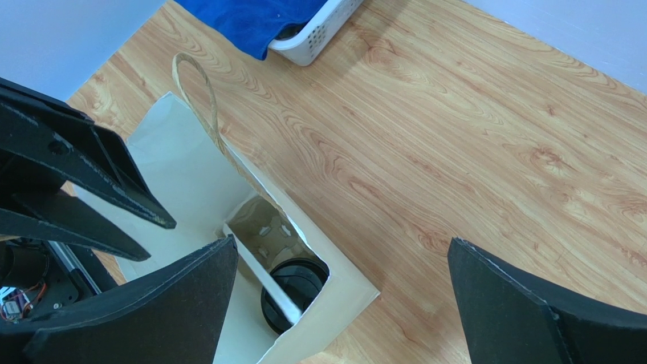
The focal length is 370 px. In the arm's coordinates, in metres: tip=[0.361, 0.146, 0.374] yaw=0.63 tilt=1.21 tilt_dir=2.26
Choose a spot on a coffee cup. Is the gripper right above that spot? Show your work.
Coffee cup: at (293, 287)
Spot straight below the gripper: (388, 303)
Offset right in the picture ~ -0.097 m
Offset up in the picture ~ 0.011 m
Picture right, in the arm's axes = (cos(yaw), sin(yaw)) = (cos(0.63), sin(0.63)) = (0.808, 0.589)
Picture up, in the arm's axes = (-sin(yaw), cos(yaw)) = (-0.589, 0.808)
Move = offset right * picture right + offset up * picture up = -0.097 * (0.808, 0.589) + 0.011 * (-0.589, 0.808) = (-0.085, -0.048) m
Target = tip + move = (0.361, 0.146) + (-0.085, -0.048) = (0.276, 0.098) m
Distance to move = sqrt((-0.085)**2 + (-0.048)**2) = 0.098 m
Lined up (within 0.02 m)? 0.098 >= 0.02, so no
